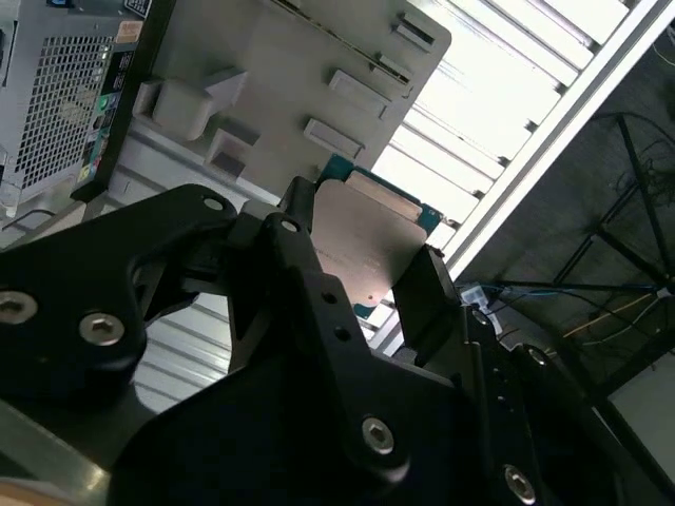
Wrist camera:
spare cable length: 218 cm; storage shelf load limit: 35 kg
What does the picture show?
A black gripper is holding a flat metal and green part near a grey molded tray on a ridged, light metallic surface, with computer hardware at the upper left.
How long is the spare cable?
The spare cable is 218 cm long.
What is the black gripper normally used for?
It is used for grasping and holding objects.
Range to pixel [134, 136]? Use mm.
399 millimeters
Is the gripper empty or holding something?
Holding something
